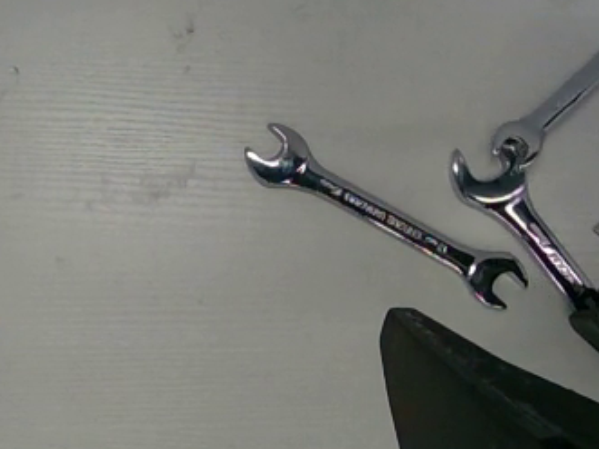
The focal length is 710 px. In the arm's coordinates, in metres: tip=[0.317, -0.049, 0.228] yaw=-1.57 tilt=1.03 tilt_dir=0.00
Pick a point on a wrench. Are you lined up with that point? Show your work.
Wrench: pixel (294, 167)
Where the gripper would land if it went straight down: (199, 335)
Error right in the image: about 0.049 m
Error up in the image: about 0.086 m
Image right, in the arm's axes = (cos(yaw), sin(yaw)) = (cos(-1.57), sin(-1.57)) = (0.001, -1.000)
Image up, in the arm's axes = (-sin(yaw), cos(yaw)) = (1.000, 0.001)
Move = error right * image right + error up * image up = 0.049 * (0.001, -1.000) + 0.086 * (1.000, 0.001) = (0.086, -0.049) m
New position = tip + move = (0.317, -0.049) + (0.086, -0.049) = (0.403, -0.098) m
Distance to move = sqrt(0.086^2 + (-0.049)^2) = 0.099 m
Lined up (within 0.02 m)? 0.099 >= 0.02, so no
